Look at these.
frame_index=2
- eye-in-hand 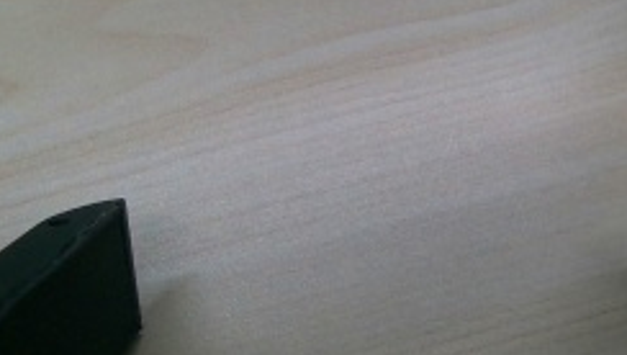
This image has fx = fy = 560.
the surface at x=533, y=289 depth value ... 10.0 cm
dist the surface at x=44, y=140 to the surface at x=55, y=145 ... 0.3 cm
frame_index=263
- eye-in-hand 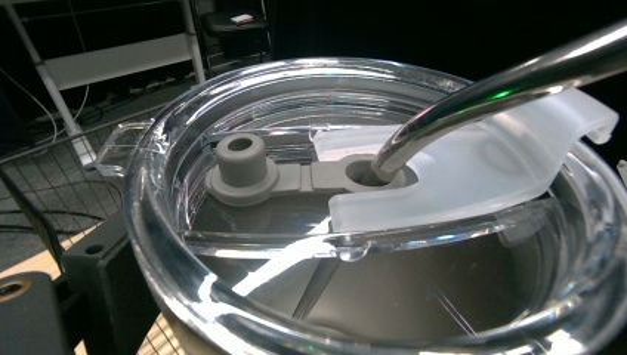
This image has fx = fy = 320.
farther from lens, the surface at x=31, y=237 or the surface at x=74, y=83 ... the surface at x=74, y=83
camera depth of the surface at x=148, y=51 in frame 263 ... 184.8 cm
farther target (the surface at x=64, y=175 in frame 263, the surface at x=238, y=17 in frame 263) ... the surface at x=238, y=17 in frame 263
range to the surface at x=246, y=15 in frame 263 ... 215.8 cm
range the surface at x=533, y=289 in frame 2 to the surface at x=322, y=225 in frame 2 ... 4.1 cm
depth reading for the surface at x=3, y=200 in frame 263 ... 133.6 cm
